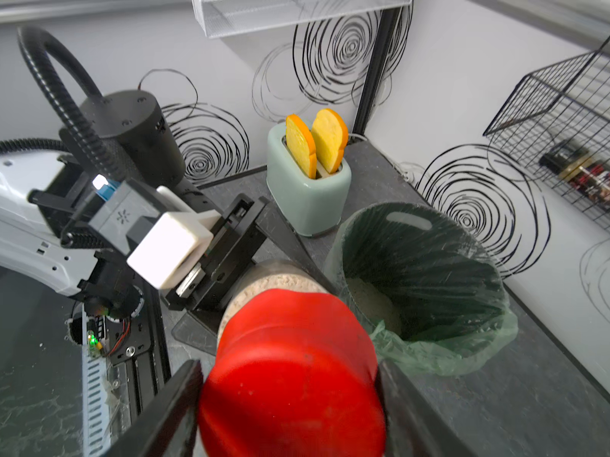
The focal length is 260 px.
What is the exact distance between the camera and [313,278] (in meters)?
0.177

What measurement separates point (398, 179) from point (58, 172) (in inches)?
29.68

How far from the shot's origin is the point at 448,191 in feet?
2.301

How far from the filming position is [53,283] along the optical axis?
338 mm

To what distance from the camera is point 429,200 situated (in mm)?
757

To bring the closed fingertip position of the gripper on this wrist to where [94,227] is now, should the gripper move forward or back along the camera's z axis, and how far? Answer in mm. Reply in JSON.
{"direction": "forward", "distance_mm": 22}

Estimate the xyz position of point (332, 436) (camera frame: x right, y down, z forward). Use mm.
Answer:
(8, 57, 76)

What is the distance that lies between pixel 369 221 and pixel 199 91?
48.1cm

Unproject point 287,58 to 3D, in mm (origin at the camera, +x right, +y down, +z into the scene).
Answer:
(-44, -389, 622)

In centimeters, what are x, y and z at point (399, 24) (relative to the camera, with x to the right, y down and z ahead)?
(24.1, -49.2, 67.6)

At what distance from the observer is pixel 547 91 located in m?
0.446

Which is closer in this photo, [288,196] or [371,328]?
[371,328]

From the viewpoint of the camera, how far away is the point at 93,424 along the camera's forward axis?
39.2 centimetres

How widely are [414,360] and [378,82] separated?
2.420ft

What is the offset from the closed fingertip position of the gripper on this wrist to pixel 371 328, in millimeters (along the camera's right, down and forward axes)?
(75, 48, 181)

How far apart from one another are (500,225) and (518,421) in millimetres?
359

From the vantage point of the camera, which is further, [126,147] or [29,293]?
[29,293]

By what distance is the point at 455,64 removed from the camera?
0.604 m

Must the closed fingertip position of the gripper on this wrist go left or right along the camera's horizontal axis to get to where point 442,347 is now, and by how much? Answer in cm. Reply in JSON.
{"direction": "right", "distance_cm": 14.9}

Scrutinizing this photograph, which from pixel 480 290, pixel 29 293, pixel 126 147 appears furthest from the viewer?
pixel 29 293

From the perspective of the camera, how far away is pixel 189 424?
0.080 metres

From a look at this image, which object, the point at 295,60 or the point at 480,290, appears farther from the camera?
the point at 295,60

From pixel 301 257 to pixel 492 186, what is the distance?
2.000 feet

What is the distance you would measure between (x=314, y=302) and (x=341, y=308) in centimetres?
1.1

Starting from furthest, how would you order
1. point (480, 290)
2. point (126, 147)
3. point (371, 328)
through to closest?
point (480, 290)
point (371, 328)
point (126, 147)

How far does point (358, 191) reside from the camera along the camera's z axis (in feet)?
2.404

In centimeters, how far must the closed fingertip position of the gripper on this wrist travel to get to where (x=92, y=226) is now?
11.2
